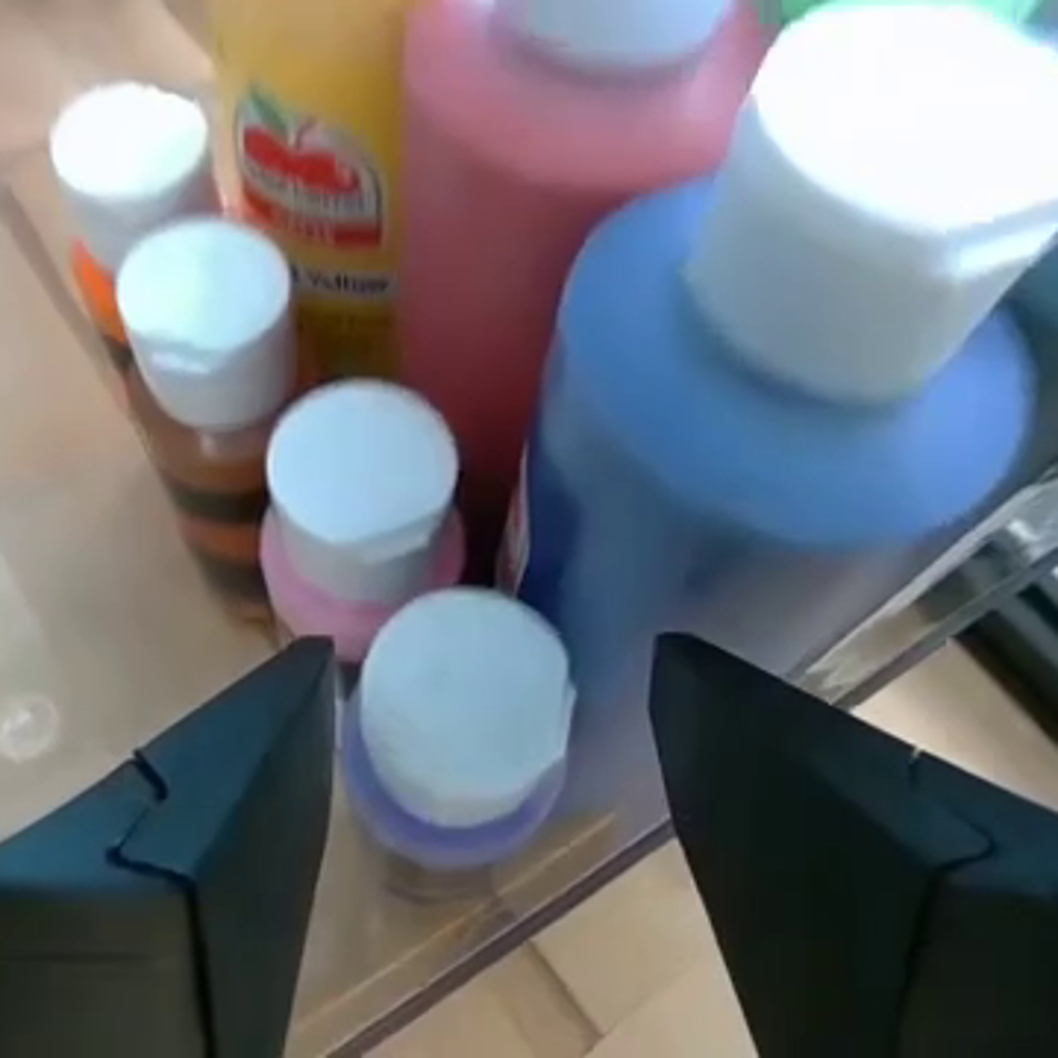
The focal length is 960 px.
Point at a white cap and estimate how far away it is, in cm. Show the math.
Location: (915, 160)
Edges: (740, 115), (1020, 271)
Apparent span = √((1020 − 740)² + (271 − 115)²) = 321 px
Real span ≈ 2.5 cm
Distance from the camera = focal length × real span / apparent span = 960 × 2.5 / 321 = 7.5 cm
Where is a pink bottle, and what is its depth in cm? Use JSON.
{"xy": [568, 92], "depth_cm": 11.1}
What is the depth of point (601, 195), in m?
0.111
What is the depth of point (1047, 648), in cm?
21.8
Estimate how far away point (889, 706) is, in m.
0.224
